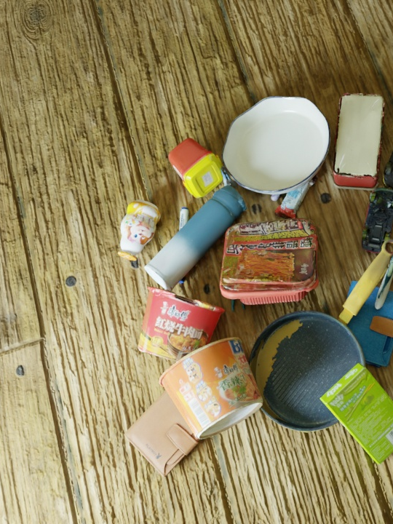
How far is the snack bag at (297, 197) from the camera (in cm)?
123.8
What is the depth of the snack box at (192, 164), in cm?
124.6
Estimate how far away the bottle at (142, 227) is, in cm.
123.3
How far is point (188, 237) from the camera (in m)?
1.170
